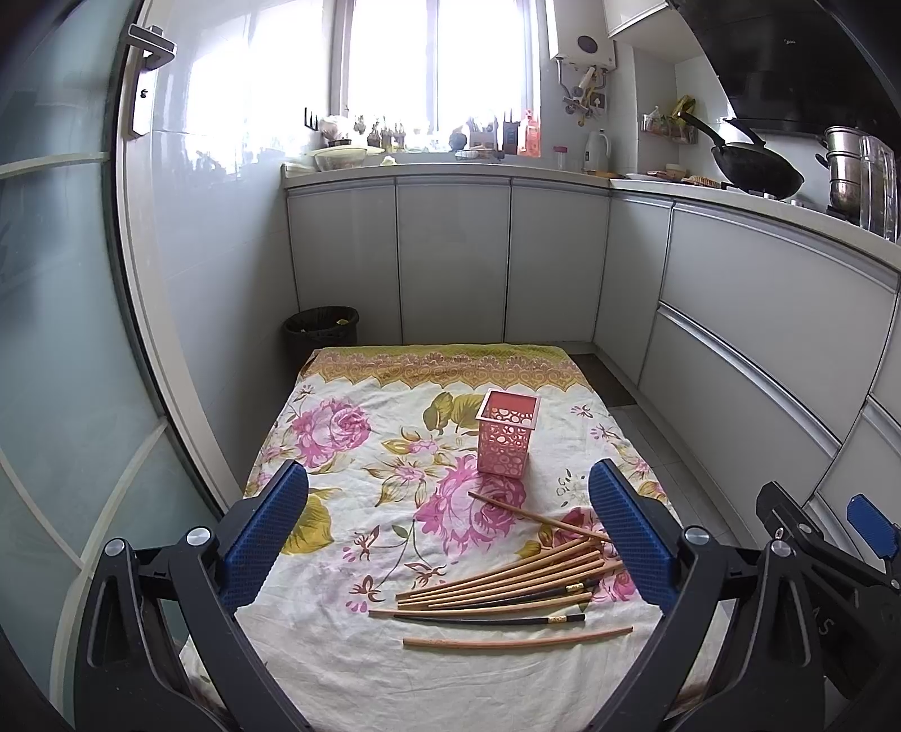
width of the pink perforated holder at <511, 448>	6.8 centimeters
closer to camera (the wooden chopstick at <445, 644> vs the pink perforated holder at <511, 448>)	the wooden chopstick
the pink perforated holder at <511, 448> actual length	12.0 centimeters
